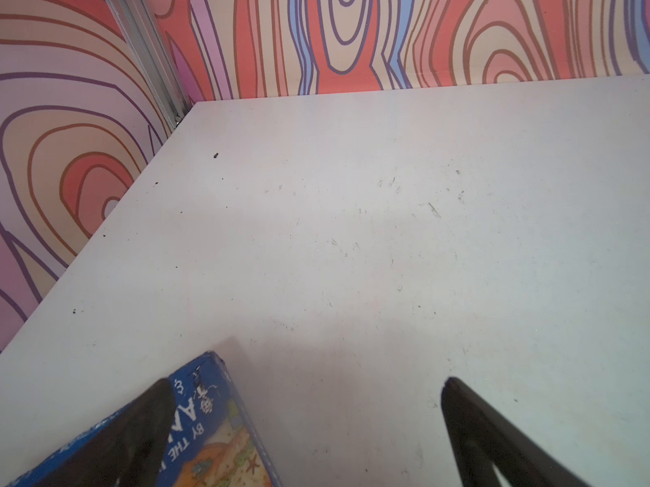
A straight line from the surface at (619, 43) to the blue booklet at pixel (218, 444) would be 54.7 cm long.
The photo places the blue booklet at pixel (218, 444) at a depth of 11.9 cm.
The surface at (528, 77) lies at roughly 37.6 cm from the camera.
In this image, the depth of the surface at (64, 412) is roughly 15.3 cm.
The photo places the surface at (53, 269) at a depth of 26.1 cm.
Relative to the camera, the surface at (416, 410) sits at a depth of 14.6 cm.
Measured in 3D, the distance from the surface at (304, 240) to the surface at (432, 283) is 9.8 cm.
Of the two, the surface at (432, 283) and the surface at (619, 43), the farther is the surface at (619, 43).
